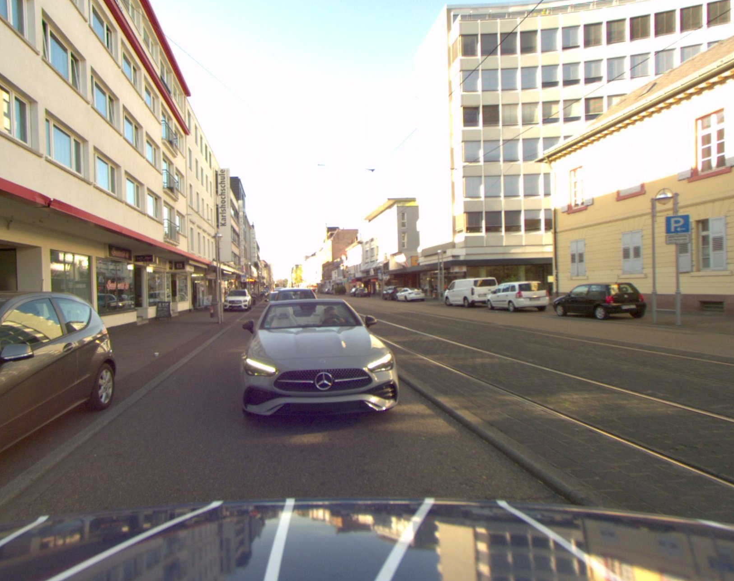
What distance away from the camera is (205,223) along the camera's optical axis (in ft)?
113

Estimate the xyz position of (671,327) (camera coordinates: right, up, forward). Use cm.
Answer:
(970, -124, 1572)

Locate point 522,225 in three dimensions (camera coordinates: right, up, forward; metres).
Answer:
(13.42, 5.90, 40.63)

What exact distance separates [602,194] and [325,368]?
23452 millimetres

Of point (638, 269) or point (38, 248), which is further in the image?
point (638, 269)

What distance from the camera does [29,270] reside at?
9598 millimetres

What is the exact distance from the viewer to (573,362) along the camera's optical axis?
880cm

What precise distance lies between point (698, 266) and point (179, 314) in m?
25.4

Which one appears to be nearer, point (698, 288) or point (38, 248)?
point (38, 248)

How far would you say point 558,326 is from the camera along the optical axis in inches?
672

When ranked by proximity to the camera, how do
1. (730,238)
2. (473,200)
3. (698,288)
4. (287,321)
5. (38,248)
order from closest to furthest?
(287,321), (38,248), (730,238), (698,288), (473,200)

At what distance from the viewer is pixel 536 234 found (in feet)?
133

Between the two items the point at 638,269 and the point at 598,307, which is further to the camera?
the point at 638,269

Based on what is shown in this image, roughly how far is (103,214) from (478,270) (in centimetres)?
3946

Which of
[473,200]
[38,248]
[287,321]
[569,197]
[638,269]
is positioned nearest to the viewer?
[287,321]

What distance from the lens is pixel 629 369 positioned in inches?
324

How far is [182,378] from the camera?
24.6 ft

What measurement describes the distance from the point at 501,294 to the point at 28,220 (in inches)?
897

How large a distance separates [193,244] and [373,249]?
161 feet

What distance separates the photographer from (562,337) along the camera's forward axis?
1279cm

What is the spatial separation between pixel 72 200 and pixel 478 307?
24.8 meters

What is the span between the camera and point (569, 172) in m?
25.9

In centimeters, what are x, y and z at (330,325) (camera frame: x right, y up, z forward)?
(-65, -57, 665)
